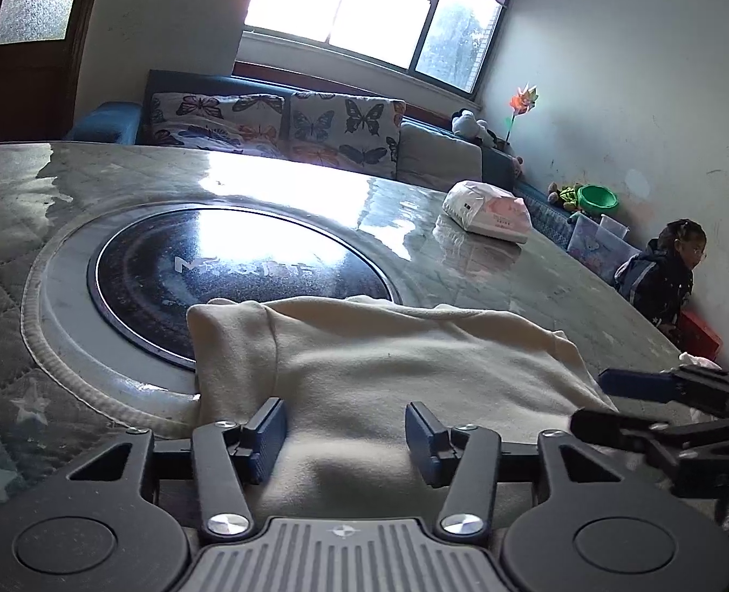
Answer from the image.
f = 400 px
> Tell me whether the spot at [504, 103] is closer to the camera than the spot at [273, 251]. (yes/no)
No.
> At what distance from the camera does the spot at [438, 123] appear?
2.65 metres.
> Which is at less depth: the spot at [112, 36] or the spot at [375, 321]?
The spot at [375, 321].
